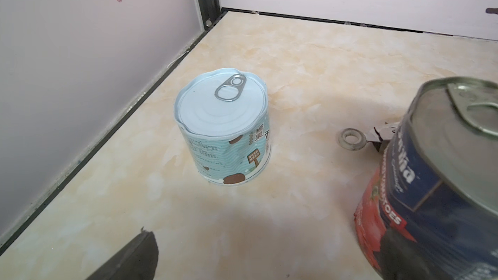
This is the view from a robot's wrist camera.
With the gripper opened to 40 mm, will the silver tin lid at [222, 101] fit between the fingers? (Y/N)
N
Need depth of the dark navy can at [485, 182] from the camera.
~8.8 cm
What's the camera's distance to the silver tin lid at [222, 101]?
~18.6 cm
